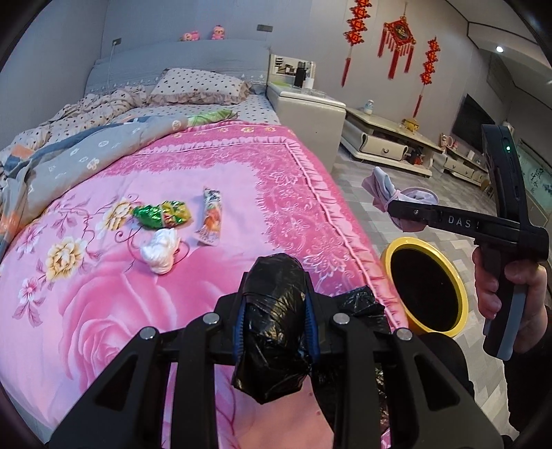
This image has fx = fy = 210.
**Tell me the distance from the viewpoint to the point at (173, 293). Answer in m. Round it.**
Relative to the camera, the point at (173, 293) sits at a depth of 0.24 m.

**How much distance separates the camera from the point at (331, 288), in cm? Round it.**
The point at (331, 288) sits 26 cm from the camera.

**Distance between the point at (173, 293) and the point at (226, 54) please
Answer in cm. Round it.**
As the crow flies, the point at (173, 293) to the point at (226, 54) is 210 cm.

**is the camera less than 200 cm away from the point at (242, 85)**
Yes

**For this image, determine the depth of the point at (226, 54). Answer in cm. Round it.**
Seen from the camera, the point at (226, 54) lies at a depth of 147 cm.

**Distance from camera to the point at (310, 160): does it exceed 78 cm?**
No

